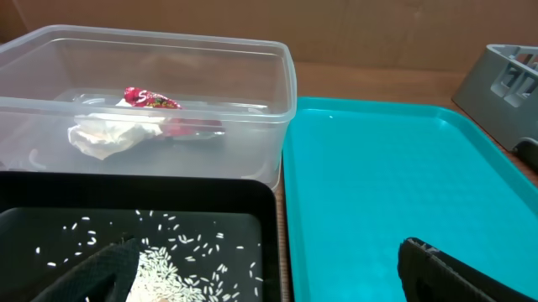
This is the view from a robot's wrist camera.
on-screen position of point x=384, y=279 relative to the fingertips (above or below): Below
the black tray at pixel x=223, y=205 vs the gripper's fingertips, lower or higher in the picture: Higher
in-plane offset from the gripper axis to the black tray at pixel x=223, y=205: 46 millimeters to the left; 94 millimeters down
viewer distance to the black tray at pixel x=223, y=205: 269 millimeters
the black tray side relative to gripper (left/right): Left
